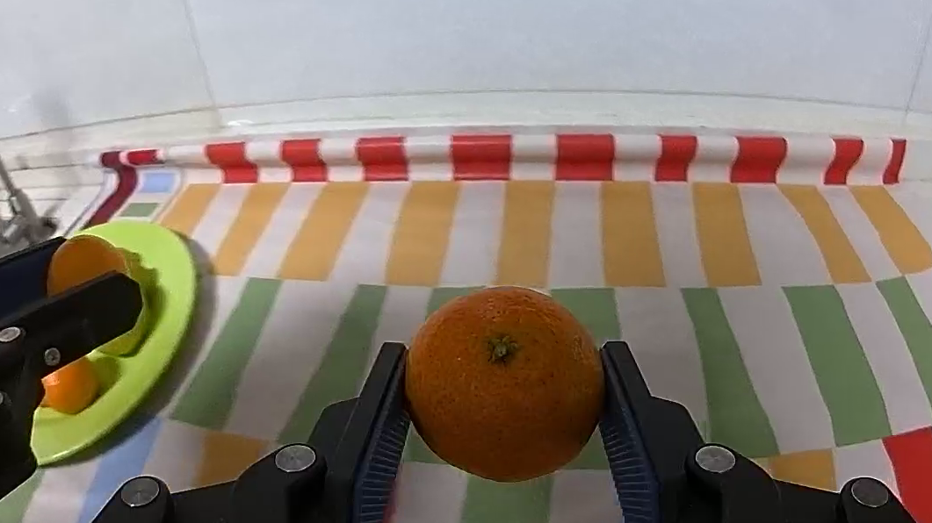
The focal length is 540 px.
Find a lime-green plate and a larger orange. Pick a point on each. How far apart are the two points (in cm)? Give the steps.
Lime-green plate: at (126, 376), depth ≈ 24.3 cm
Larger orange: at (502, 365), depth ≈ 9.6 cm
Offset in the image plane ≈ 22.4 cm
Depth offset = 24.3 - 9.6 = 14.7 cm
Total distance = √(offset in the image plane² + depth offset²) = √(22.4² + 14.7²) = 26.8 cm
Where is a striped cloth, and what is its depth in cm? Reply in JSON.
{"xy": [825, 337], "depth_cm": 26.5}
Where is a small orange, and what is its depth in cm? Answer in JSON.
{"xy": [73, 384], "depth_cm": 21.7}
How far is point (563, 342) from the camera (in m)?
0.101
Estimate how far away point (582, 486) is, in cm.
21.4
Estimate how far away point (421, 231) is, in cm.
35.8
